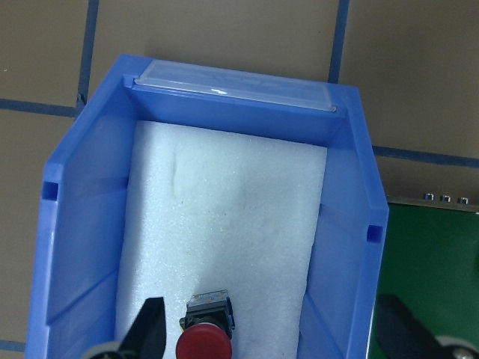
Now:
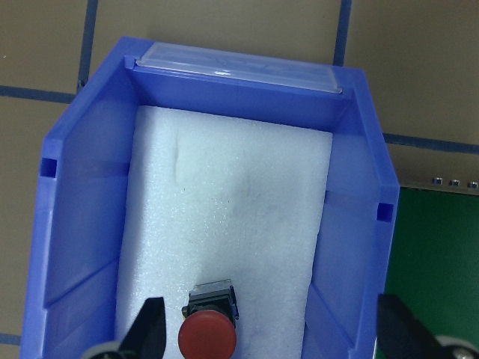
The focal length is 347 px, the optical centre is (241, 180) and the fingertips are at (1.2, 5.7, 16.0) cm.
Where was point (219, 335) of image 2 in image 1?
[215, 347]
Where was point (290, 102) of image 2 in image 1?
[285, 119]
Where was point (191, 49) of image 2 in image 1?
[188, 67]
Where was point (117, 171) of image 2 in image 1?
[117, 186]
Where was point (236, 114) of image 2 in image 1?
[232, 129]
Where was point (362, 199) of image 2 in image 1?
[354, 217]
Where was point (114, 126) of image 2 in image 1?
[114, 144]
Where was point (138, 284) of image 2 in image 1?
[137, 294]
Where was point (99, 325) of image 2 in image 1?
[100, 335]
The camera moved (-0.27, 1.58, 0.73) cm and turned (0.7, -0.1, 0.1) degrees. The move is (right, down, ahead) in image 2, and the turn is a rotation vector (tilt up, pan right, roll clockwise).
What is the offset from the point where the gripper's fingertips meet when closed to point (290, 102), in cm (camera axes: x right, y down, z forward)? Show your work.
In image 1: (285, 119)
Lens distortion: small
Without the rotation = (285, 119) rotated by (-0.7, 0.1, -0.1) degrees = (285, 123)
Shift in y = 123 − 102 = 21 px
Pixels from centre = 123 − 180 = -57 px
Depth = (focal length × move down − pixels from centre × move ahead) ÷ shift = (347 × 1.58 − (-57) × 0.73) ÷ 21 = (548.26 − (-41.61)) ÷ 21 = 589.87 ÷ 21 = 28.1 cm
Right of the camera = (x − centre x) × depth ÷ focal length = (290 − 241) × 28.1 ÷ 347 = 4.0 cm
Down from the camera = (y − centre y) × depth ÷ focal length = (102 − 180) × 28.1 ÷ 347 = -6.3 cm
From the fingertips = (right, down, depth) − fingertips = (4.0, -6.3, 28.1) − (1.2, 5.7, 16.0) = (2.8, -12.0, 12.1) cm
Would the fingertips close on that exact spot? no
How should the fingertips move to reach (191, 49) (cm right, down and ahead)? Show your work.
In image 1: (188, 67)
Lens distortion: small
Without the rotation = (188, 67) rotated by (-0.7, 0.1, -0.1) degrees = (189, 72)
Shift in y = 72 − 49 = 23 px
Pixels from centre = 72 − 180 = -108 px
Depth = (focal length × move down − pixels from centre × move ahead) ÷ shift = (347 × 1.58 − (-108) × 0.73) ÷ 23 = (548.26 − (-78.84)) ÷ 23 = 627.1 ÷ 23 = 27.3 cm
Right of the camera = (x − centre x) × depth ÷ focal length = (191 − 241) × 27.3 ÷ 347 = -3.9 cm
Down from the camera = (y − centre y) × depth ÷ focal length = (49 − 180) × 27.3 ÷ 347 = -10.3 cm
From the fingertips = (right, down, depth) − fingertips = (-3.9, -10.3, 27.3) − (1.2, 5.7, 16.0) = (-5.1, -16.0, 11.3) cm
Would the fingertips close on that exact spot? no
